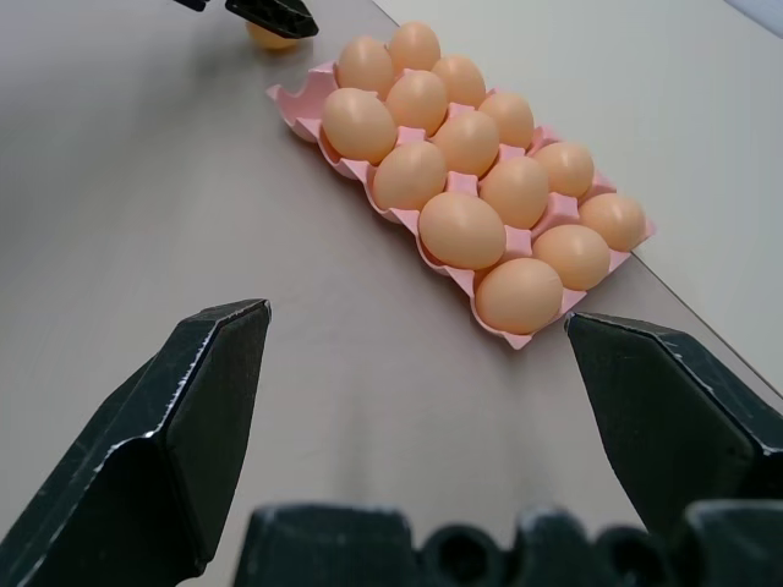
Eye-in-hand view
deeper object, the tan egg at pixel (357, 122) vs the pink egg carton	the pink egg carton
